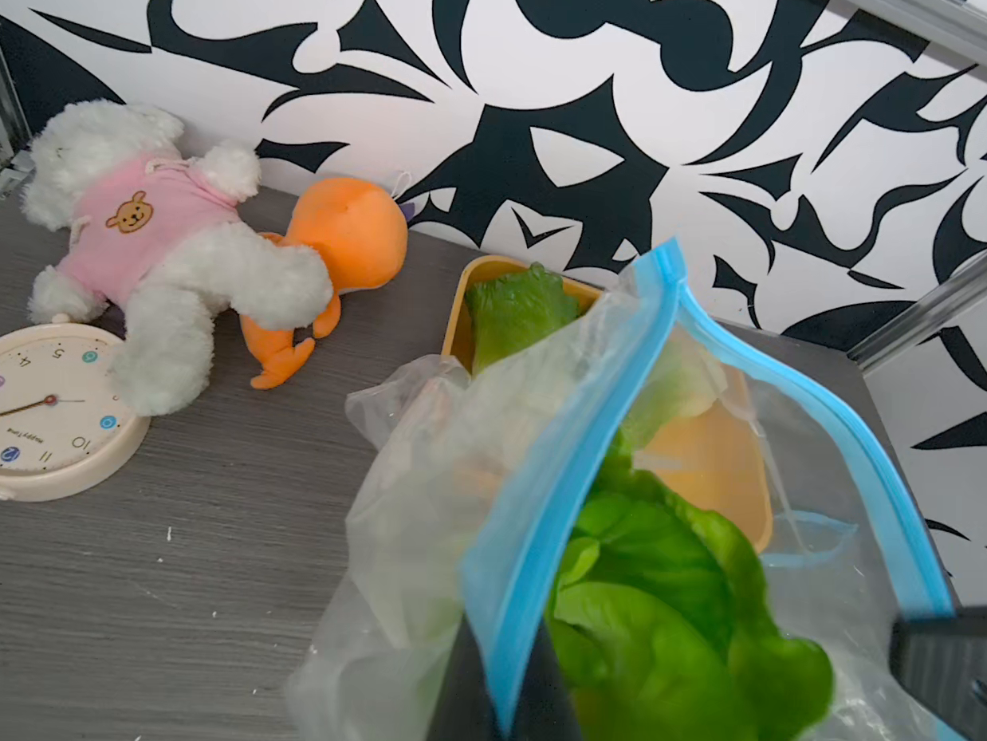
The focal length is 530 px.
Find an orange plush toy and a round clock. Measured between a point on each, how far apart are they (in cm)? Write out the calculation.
Orange plush toy: pixel (350, 238), depth ≈ 49.9 cm
Round clock: pixel (40, 411), depth ≈ 39.0 cm
Offset in the image plane ≈ 23.9 cm
Depth offset = 49.9 - 39.0 = 10.9 cm
Total distance = √(offset in the image plane² + depth offset²) = √(23.9² + 10.9²) = 26.3 cm
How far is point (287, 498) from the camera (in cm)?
44.7
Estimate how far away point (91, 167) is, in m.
0.447
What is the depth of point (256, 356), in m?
0.476
